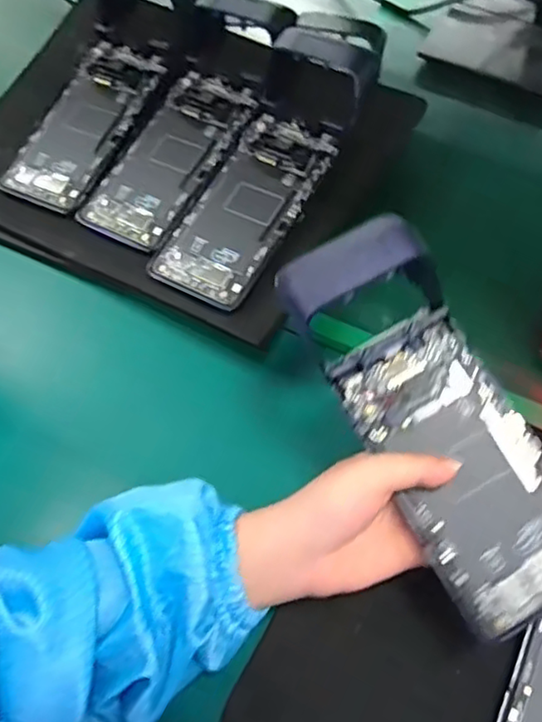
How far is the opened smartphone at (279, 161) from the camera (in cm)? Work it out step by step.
Edges: (351, 18), (191, 297)
True size across the line of sight ≈ 23.5 cm
Apparent size = sqrt((351 - 191)^2 + (297 - 18)^2) = 322 px
Focal length ≈ 640 px
Depth = focal length * true size / apparent size = 640 * 23.5 / 322 = 46.7 cm
